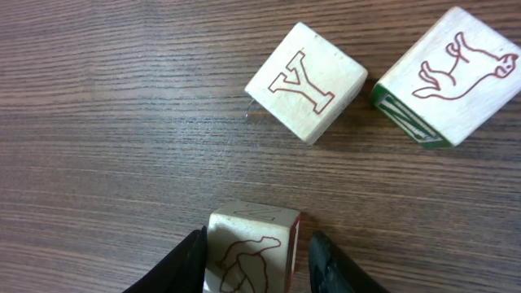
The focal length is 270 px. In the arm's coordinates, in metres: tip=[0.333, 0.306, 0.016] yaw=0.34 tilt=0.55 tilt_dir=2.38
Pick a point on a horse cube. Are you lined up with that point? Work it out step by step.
Horse cube: at (252, 228)
Spot straight below the gripper: (257, 242)
Offset right in the image ≈ 0.000 m
Offset up in the image ≈ 0.006 m
Image right, in the arm's axes = (cos(yaw), sin(yaw)) = (cos(0.34), sin(0.34)) = (0.943, 0.333)
Image up, in the arm's axes = (-sin(yaw), cos(yaw)) = (-0.333, 0.943)
Move = offset right * image right + offset up * image up = 0.000 * (0.943, 0.333) + 0.006 * (-0.333, 0.943) = (-0.002, 0.006) m
Goal = tip + move = (0.333, 0.306) + (-0.002, 0.006) = (0.331, 0.312) m
Distance to move = sqrt((-0.002)^2 + 0.006^2) = 0.006 m
Lined up (within 0.02 m)? 0.006 < 0.02, so yes
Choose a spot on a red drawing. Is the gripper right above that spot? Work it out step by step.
Red drawing: at (478, 65)
Spot straight below the gripper: (257, 242)
Offset right in the image ≈ 0.067 m
Offset up in the image ≈ 0.057 m
Image right, in the arm's axes = (cos(yaw), sin(yaw)) = (cos(0.34), sin(0.34)) = (0.943, 0.333)
Image up, in the arm's axes = (-sin(yaw), cos(yaw)) = (-0.333, 0.943)
Move = offset right * image right + offset up * image up = 0.067 * (0.943, 0.333) + 0.057 * (-0.333, 0.943) = (0.044, 0.076) m
Goal = tip + move = (0.333, 0.306) + (0.044, 0.076) = (0.377, 0.382) m
Distance to move = sqrt(0.044^2 + 0.076^2) = 0.088 m
Lined up (within 0.02 m)? 0.088 >= 0.02, so no
